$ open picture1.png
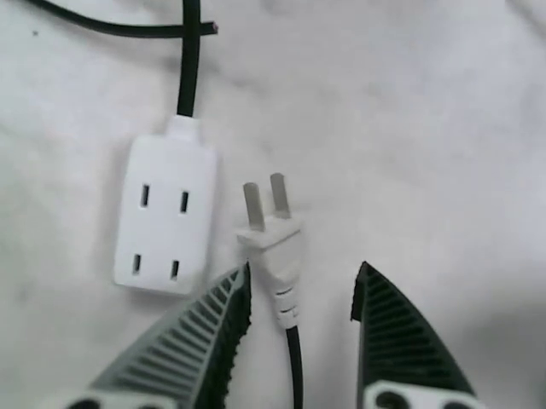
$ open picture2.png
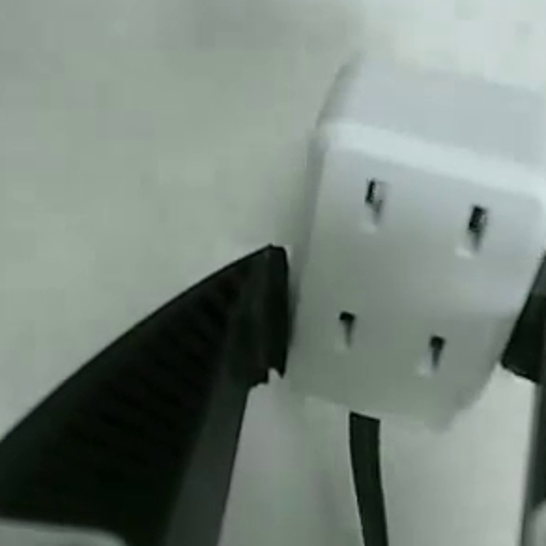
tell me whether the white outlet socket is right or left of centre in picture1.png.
Left
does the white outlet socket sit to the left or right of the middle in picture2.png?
Right
